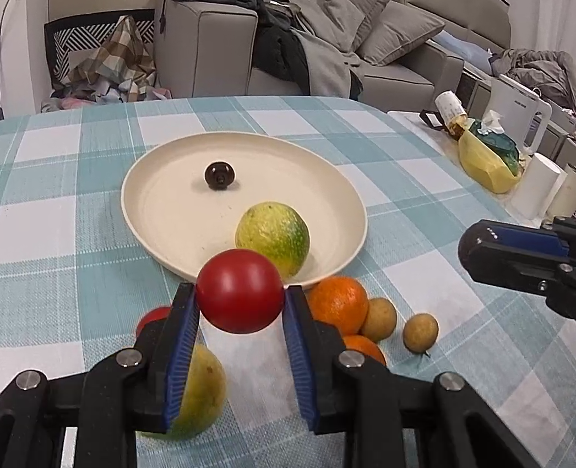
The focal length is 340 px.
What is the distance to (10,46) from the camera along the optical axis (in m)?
0.66

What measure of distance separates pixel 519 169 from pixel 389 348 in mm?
641

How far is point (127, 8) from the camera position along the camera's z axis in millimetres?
1158

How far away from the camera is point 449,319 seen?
24.3cm

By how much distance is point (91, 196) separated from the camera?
255 mm

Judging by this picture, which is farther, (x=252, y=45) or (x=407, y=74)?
(x=407, y=74)

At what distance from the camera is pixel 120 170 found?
29.0cm

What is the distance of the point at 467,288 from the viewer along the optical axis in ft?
0.89

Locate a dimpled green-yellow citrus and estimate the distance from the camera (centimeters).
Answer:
(273,237), 20.2 centimeters

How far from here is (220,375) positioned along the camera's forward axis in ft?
0.46

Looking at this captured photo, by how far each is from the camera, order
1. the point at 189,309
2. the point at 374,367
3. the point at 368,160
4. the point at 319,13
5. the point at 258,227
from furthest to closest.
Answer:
the point at 319,13
the point at 368,160
the point at 258,227
the point at 189,309
the point at 374,367

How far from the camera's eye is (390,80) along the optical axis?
1233mm

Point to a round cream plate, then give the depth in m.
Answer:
(162, 213), 0.252 m

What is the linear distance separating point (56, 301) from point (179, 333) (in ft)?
0.49

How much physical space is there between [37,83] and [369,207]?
4.009 ft

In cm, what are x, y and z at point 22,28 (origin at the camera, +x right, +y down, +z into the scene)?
(-78.8, -62.1, 64.6)

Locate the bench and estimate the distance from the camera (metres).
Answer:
(205,49), 0.825 metres

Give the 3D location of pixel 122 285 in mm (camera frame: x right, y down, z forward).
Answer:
(-107, 36, 202)

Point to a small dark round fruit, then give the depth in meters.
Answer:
(219, 175), 0.280 meters

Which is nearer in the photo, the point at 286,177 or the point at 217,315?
the point at 217,315

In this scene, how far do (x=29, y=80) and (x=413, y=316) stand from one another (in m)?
1.20

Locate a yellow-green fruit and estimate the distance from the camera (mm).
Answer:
[203,390], 129 mm
